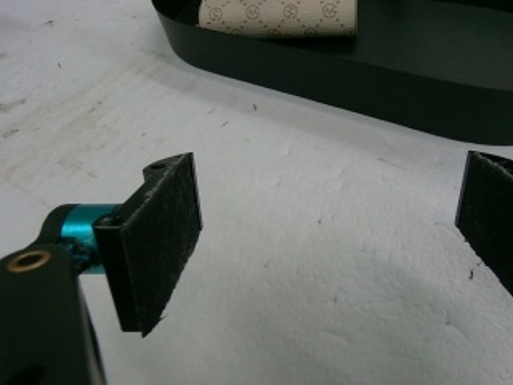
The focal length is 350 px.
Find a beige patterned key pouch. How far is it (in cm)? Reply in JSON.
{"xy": [270, 20], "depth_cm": 21.6}
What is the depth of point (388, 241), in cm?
13.3
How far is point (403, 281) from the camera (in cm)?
12.2
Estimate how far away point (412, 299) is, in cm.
11.8
